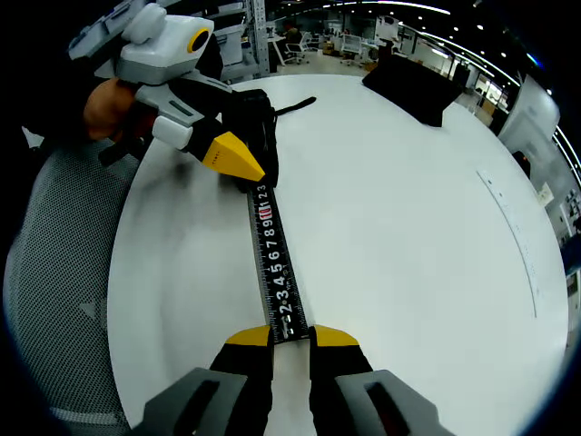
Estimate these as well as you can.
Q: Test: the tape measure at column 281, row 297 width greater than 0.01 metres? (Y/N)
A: Y
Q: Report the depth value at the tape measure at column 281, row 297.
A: 4.5 inches
